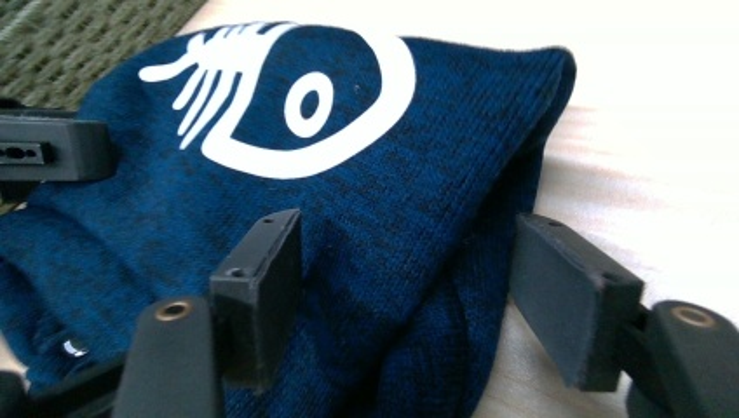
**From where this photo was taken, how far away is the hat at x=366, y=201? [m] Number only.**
0.099

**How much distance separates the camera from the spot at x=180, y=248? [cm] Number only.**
10.3

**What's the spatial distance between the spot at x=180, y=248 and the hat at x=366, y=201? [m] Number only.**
0.053

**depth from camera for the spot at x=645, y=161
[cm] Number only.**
11.5

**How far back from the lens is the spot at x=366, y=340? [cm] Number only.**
8.9

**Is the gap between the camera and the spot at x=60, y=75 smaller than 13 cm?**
no

